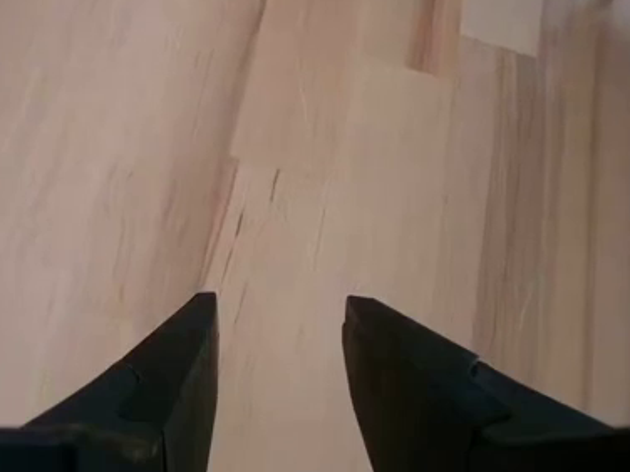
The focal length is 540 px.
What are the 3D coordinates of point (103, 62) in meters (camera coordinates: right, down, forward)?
(-0.087, -0.072, 0.212)

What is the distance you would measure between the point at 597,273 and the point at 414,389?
0.666 feet

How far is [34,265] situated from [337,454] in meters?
0.129

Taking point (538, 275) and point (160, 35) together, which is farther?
point (538, 275)

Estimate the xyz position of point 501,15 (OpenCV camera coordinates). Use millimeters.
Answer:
(90, -107, 275)

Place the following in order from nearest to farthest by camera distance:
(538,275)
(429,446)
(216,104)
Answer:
(429,446) < (216,104) < (538,275)

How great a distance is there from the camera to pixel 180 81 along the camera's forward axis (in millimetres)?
220

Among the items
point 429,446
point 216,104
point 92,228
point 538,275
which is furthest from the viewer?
point 538,275

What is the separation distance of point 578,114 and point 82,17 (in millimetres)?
230

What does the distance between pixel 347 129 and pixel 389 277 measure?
6.5 cm

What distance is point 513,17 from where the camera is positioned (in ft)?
0.910

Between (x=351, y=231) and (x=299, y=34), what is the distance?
92 mm

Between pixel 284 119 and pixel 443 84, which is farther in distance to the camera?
pixel 443 84

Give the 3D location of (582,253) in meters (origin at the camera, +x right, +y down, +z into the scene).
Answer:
(0.114, 0.007, 0.252)

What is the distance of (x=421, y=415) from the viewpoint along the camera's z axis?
76 mm

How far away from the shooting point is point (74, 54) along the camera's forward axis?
0.209m

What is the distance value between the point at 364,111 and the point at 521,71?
0.278ft

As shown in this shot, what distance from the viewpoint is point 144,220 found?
0.201 meters

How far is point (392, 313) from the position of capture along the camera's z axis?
9.8cm

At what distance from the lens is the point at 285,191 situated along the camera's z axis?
8.68 inches

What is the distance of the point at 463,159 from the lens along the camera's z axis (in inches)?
9.75

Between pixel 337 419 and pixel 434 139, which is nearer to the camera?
pixel 337 419

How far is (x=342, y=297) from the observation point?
21.6 cm
